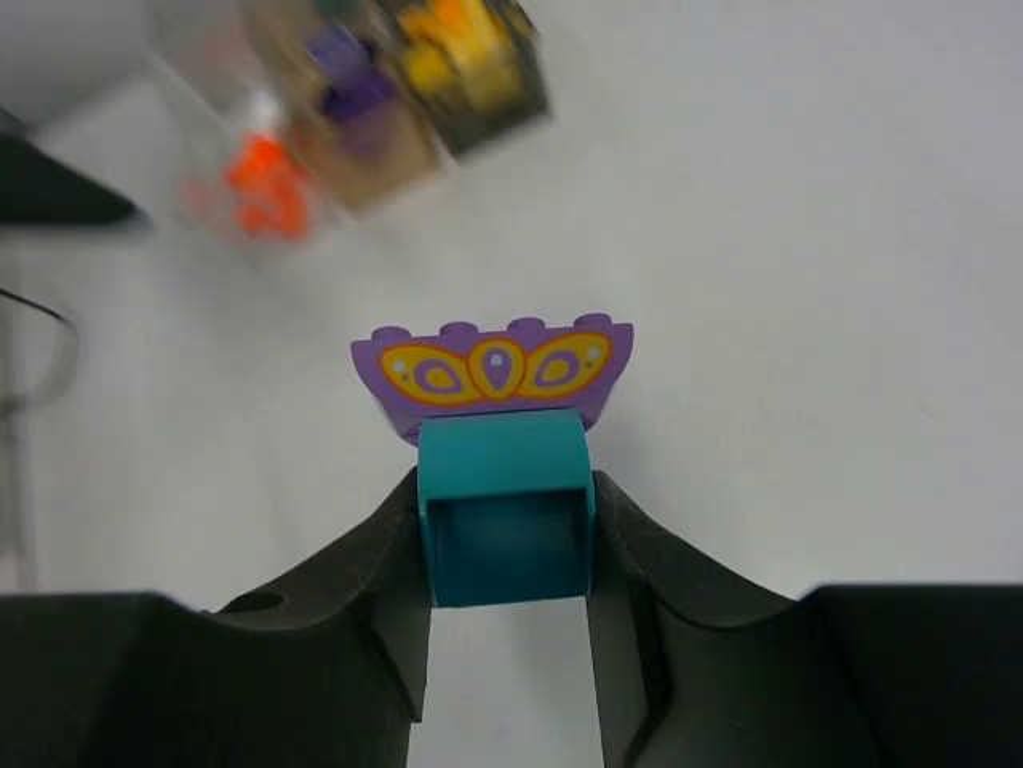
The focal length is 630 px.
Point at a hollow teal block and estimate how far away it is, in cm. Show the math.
Location: (505, 479)
Edge pixels: (500, 415), (513, 600)
Size in pixels = √((513 - 500)² + (600 - 415)²) = 185 px
Real size ≈ 3.6 cm
Distance from the camera = focal length × real size / size in pixels = 630 × 3.6 / 185 = 12.3 cm
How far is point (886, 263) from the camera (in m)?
0.32
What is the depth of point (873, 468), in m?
0.29
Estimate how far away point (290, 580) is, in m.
0.09
